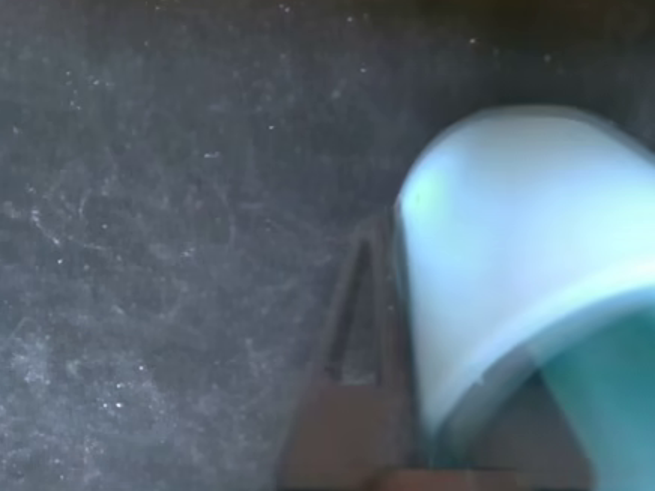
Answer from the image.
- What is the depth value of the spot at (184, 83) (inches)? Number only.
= 5.4
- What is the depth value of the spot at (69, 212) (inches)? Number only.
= 6.1
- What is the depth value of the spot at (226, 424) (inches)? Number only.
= 8.2
